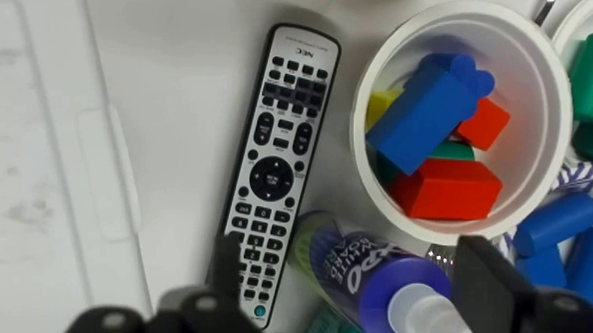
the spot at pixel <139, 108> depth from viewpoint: 369 millimeters
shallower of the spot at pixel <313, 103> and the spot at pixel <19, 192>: the spot at pixel <19, 192>
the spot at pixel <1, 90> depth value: 229 millimeters
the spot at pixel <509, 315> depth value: 133 millimeters
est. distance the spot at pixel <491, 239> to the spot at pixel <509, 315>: 272 millimeters
